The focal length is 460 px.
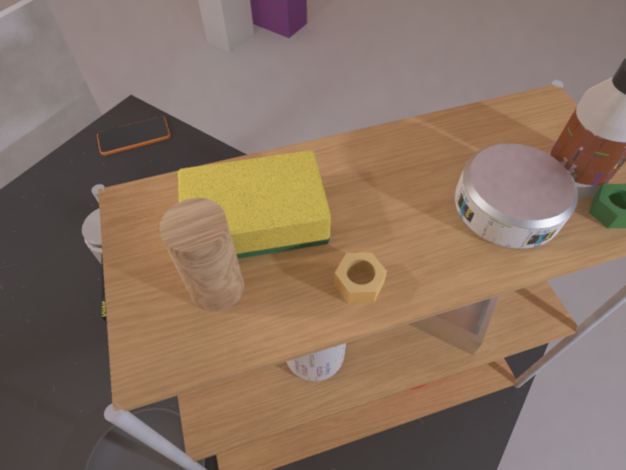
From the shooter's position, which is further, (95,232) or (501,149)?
(95,232)

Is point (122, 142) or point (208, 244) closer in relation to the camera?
point (208, 244)

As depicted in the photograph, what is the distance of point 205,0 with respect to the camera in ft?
6.830

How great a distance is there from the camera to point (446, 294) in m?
0.333

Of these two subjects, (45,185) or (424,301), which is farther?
(45,185)

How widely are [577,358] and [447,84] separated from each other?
129.3 centimetres

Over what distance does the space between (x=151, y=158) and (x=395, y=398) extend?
68.0 cm

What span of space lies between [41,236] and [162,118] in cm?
35.6

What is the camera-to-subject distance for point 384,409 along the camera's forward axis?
67.4cm

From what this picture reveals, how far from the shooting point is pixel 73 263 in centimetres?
82.7

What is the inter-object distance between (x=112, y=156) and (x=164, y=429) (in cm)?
58.9

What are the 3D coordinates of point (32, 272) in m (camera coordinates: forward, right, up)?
(0.817, -0.499, -0.066)

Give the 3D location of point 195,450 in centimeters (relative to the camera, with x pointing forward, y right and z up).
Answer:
(46.0, -11.8, -21.6)

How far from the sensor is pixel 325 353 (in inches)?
16.88

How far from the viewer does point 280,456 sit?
0.640 m

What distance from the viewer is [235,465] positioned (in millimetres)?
633

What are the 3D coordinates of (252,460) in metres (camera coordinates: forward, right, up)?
(0.637, -0.084, -0.312)

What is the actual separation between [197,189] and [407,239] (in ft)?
0.544

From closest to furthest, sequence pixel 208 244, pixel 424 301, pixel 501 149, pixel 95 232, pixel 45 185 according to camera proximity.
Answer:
pixel 208 244, pixel 424 301, pixel 501 149, pixel 95 232, pixel 45 185

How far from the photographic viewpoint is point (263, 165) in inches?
14.11

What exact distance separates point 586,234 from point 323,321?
0.723 ft

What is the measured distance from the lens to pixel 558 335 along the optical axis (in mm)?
526

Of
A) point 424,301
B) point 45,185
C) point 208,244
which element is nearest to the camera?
point 208,244
